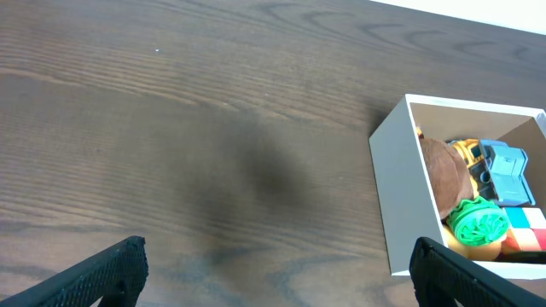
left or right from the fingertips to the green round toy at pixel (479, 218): right
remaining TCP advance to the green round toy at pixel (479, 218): 0.149 m
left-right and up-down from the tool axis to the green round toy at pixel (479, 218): 0.206 m right, then 0.108 m down
